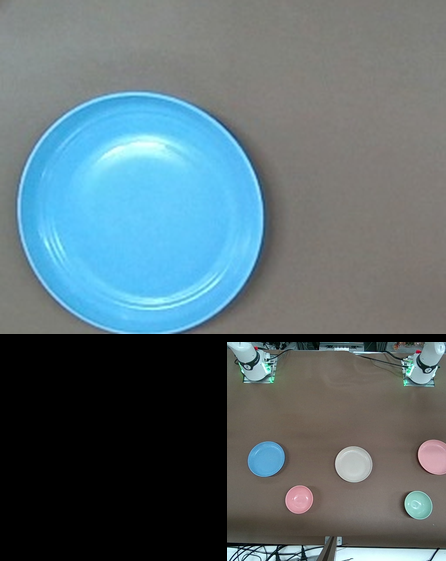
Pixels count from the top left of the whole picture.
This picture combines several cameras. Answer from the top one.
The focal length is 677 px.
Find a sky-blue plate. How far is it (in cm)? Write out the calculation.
Position in the image: (138, 213)
Edge pixels: (18, 215), (265, 215)
Size in pixels = 265 - 18 = 247 px
True size: about 20.0 cm
Depth = focal length * true size / size in pixels = 677 * 20.0 / 247 = 54.8 cm
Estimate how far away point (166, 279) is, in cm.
56.8
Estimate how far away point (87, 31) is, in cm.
53.7
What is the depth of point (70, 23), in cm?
53.6
